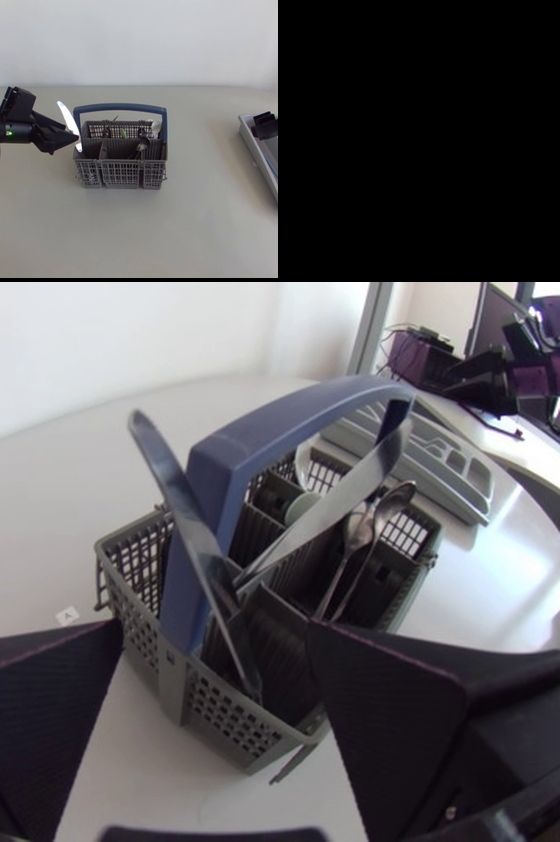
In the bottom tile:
the point at (253, 696)-to-point at (255, 346) depth gap: 68.2 centimeters
measured depth of the point at (167, 301): 52.8 centimeters
measured depth of the point at (330, 495): 16.5 centimeters
the point at (93, 340) camera distance: 45.9 centimeters
farthest of the point at (269, 457) and the point at (349, 737): the point at (269, 457)
distance from the point at (349, 737) to the point at (269, 457): 8.4 centimeters
est. distance the point at (93, 340) to the point at (167, 301): 17.9 centimeters
